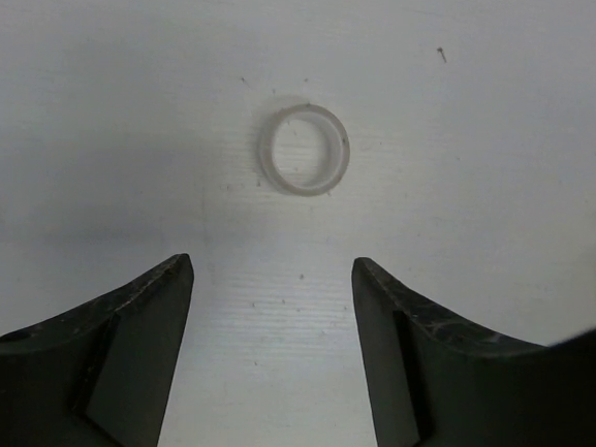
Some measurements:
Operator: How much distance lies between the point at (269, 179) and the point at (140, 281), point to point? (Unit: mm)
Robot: Straight line: 135 millimetres.
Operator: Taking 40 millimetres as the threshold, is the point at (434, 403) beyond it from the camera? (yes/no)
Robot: Yes
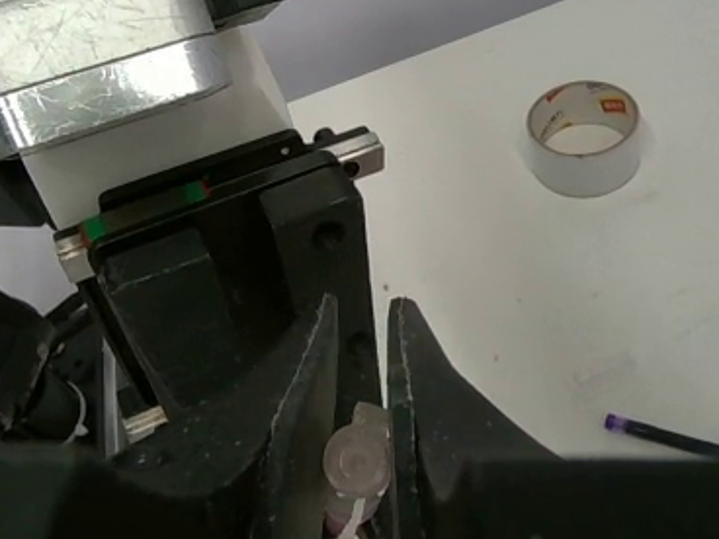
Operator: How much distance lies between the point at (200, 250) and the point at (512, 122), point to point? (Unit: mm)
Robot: Straight line: 489 millimetres.
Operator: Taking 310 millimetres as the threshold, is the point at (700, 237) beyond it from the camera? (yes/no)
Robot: Yes
